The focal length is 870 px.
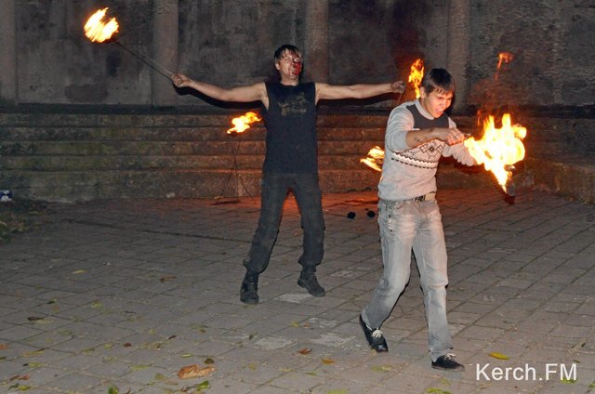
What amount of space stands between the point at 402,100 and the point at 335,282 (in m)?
10.5

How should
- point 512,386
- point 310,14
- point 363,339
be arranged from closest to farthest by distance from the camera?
point 512,386 → point 363,339 → point 310,14

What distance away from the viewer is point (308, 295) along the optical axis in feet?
27.8

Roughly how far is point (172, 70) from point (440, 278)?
462 inches

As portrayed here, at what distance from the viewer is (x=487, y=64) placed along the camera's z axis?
61.8ft

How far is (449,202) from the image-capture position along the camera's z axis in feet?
44.4

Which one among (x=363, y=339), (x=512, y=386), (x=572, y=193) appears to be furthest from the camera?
(x=572, y=193)

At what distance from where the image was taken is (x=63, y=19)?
17.7 metres

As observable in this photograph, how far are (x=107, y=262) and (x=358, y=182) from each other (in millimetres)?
5744

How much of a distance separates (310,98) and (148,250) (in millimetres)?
3421

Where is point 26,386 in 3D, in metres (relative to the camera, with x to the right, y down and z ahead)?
(-1.89, 1.32, 6.09)

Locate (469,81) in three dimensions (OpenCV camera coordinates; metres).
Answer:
(3.71, -2.49, 18.84)

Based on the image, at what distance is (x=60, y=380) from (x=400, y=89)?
3.81 m

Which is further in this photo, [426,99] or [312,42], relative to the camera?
[312,42]

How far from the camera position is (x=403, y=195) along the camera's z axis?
6.40 metres

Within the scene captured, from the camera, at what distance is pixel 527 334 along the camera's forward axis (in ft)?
23.5

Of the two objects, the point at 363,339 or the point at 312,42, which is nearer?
the point at 363,339

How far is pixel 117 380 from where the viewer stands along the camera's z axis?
619cm

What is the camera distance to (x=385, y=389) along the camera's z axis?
597cm

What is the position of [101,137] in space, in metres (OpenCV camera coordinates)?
(-3.32, -1.00, 14.85)

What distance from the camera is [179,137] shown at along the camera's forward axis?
15.1m

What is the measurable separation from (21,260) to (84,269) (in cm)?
90

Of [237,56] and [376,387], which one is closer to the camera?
[376,387]
